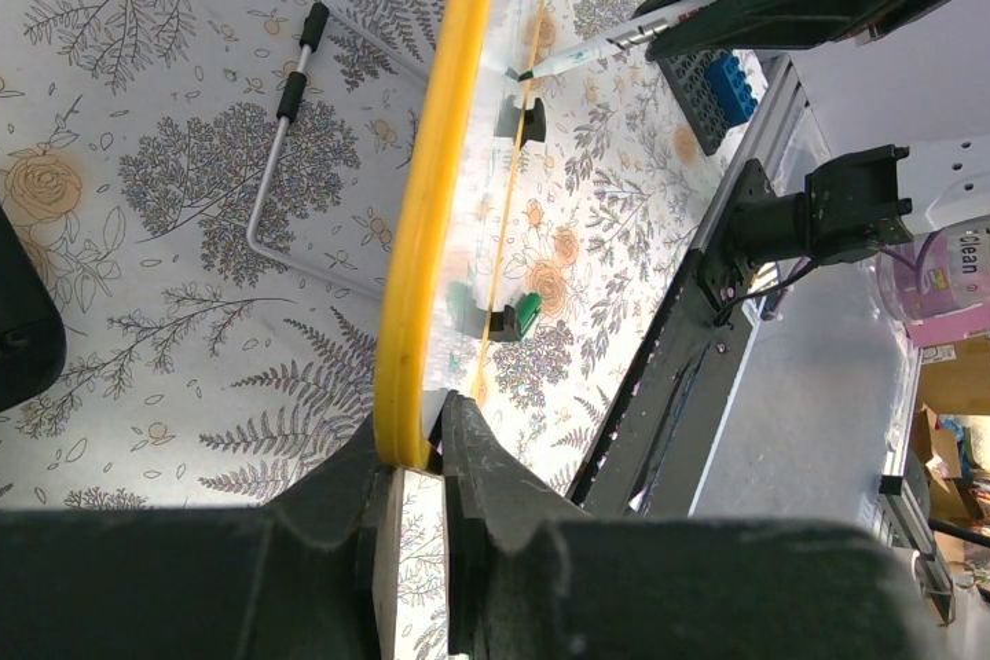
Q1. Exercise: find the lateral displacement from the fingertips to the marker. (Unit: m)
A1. right 0.084 meters

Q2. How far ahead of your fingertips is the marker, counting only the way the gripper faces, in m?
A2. 0.172 meters

